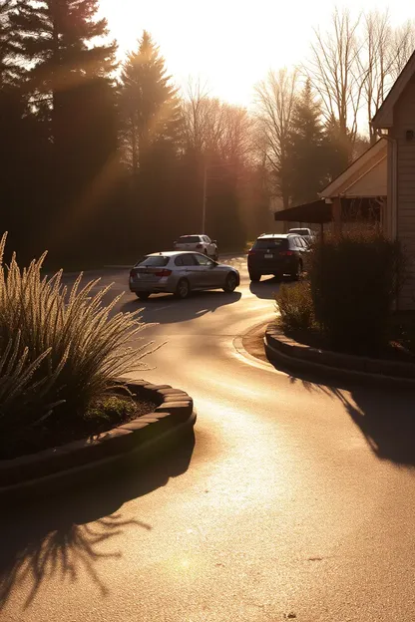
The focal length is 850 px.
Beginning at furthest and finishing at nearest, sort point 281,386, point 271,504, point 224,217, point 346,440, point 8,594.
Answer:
1. point 224,217
2. point 281,386
3. point 346,440
4. point 271,504
5. point 8,594

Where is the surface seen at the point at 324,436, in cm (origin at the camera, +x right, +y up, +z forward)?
(107, -114, 780)

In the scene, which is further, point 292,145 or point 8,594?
point 292,145

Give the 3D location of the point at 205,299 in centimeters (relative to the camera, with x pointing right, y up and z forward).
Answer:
(-7, 32, 2402)

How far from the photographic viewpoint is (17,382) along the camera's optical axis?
257 inches

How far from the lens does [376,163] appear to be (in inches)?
957

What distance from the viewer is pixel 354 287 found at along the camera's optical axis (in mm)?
11562

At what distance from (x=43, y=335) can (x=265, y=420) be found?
96.6 inches

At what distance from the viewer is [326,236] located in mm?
12930

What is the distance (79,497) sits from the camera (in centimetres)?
599

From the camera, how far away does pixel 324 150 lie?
72.2 m

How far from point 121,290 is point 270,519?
23.3m

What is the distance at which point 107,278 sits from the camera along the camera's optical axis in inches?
1383

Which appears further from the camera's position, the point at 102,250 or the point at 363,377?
the point at 102,250

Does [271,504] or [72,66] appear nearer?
[271,504]

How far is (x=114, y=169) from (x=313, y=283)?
130ft

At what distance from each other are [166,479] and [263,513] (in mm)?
1079

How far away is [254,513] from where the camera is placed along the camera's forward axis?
18.3ft

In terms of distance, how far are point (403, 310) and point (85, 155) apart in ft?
111

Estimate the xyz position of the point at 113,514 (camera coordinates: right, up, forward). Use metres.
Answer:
(-0.62, -1.34, 5.61)

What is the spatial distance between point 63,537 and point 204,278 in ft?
66.2

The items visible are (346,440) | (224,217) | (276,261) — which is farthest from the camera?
(224,217)

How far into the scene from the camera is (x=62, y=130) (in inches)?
1860
